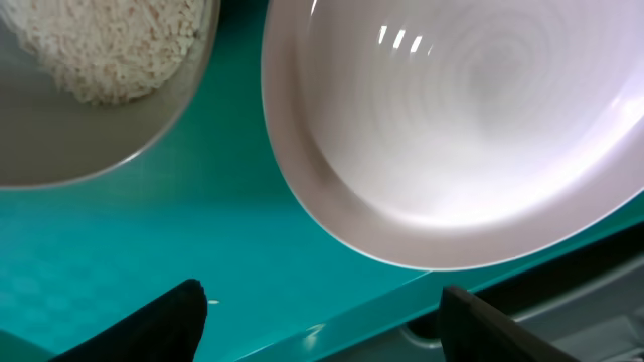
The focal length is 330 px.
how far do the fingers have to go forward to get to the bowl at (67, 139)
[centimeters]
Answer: The gripper's remaining advance to be level with the bowl at (67, 139) is 2.7 cm.
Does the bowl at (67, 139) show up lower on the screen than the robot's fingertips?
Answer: No.
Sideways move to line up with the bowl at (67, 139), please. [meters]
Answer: With respect to the gripper tips, the lateral displacement of the bowl at (67, 139) is 0.080 m left.
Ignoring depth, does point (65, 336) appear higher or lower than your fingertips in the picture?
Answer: In the picture, point (65, 336) appears lower than the fingertips.
